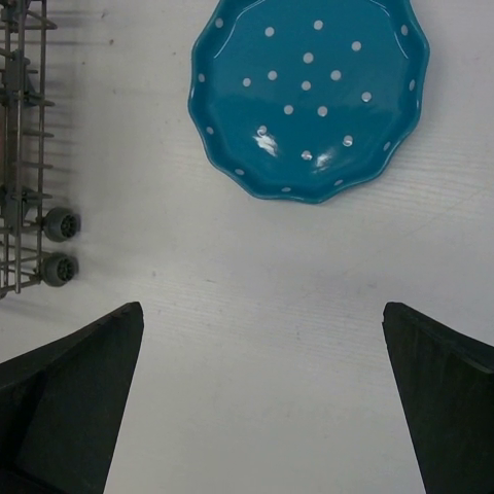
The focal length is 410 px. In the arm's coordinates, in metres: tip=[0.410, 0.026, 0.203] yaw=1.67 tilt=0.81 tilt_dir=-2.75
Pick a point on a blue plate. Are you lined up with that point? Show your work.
Blue plate: pixel (306, 100)
Going straight down, the gripper lands at: (333, 258)
Offset right in the picture: about -0.021 m
Offset up in the picture: about 0.133 m
Picture right, in the arm's axes = (cos(yaw), sin(yaw)) = (cos(1.67), sin(1.67)) = (-0.099, 0.995)
Picture up, in the arm's axes = (-sin(yaw), cos(yaw)) = (-0.995, -0.099)
Move = offset right * picture right + offset up * picture up = -0.021 * (-0.099, 0.995) + 0.133 * (-0.995, -0.099) = (-0.130, -0.034) m
Goal = tip + move = (0.410, 0.026) + (-0.130, -0.034) = (0.280, -0.008) m
Length of the move = sqrt((-0.130)^2 + (-0.034)^2) = 0.134 m
Lined up (within 0.02 m)? 0.134 >= 0.02, so no
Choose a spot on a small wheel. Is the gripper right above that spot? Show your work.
Small wheel: pixel (59, 267)
Going straight down, the gripper lands at: (333, 258)
Offset right in the picture: about -0.274 m
Offset up in the picture: about -0.012 m
Picture right, in the arm's axes = (cos(yaw), sin(yaw)) = (cos(1.67), sin(1.67)) = (-0.099, 0.995)
Picture up, in the arm's axes = (-sin(yaw), cos(yaw)) = (-0.995, -0.099)
Move = offset right * picture right + offset up * picture up = -0.274 * (-0.099, 0.995) + (-0.012) * (-0.995, -0.099) = (0.039, -0.271) m
Goal = tip + move = (0.410, 0.026) + (0.039, -0.271) = (0.449, -0.245) m
Length of the move = sqrt(0.039^2 + (-0.271)^2) = 0.274 m
Lined up (within 0.02 m)? 0.274 >= 0.02, so no
